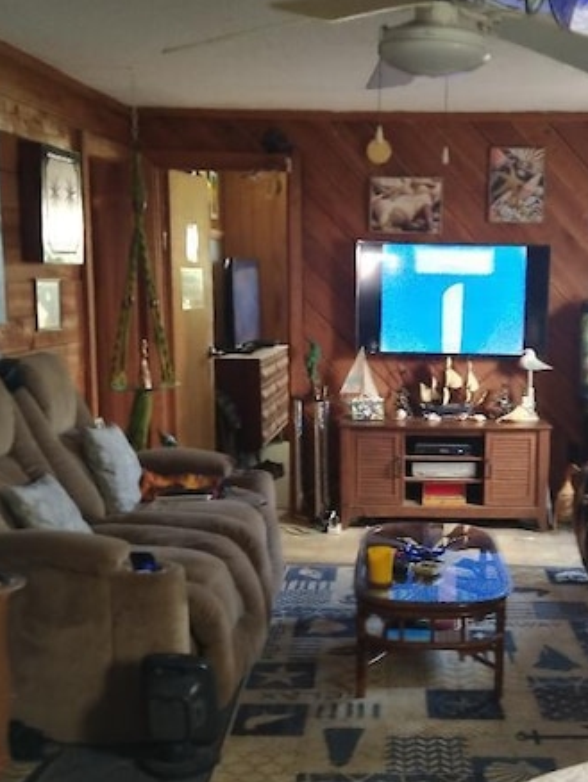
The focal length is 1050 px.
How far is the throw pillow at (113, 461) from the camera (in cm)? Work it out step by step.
Opposite edges: (94, 421), (135, 509)
True size ≈ 41.7 cm
Apparent size = √((135 - 94)² + (509 - 421)²) = 97 px
Distance = focal length × true size / apparent size = 1050 × 41.7 / 97 = 451.4 cm
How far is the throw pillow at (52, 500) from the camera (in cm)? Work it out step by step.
Opposite edges: (1, 493), (91, 530)
True size ≈ 34.4 cm
Apparent size = √((91 - 1)² + (530 - 493)²) = 97 px
Distance = focal length × true size / apparent size = 1050 × 34.4 / 97 = 372.4 cm
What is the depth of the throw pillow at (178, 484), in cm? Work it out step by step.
Opposite edges: (140, 486), (215, 486)
True size ≈ 35.0 cm
Apparent size = 215 - 140 = 75 px
Distance = focal length × true size / apparent size = 1050 × 35.0 / 75 = 490.0 cm
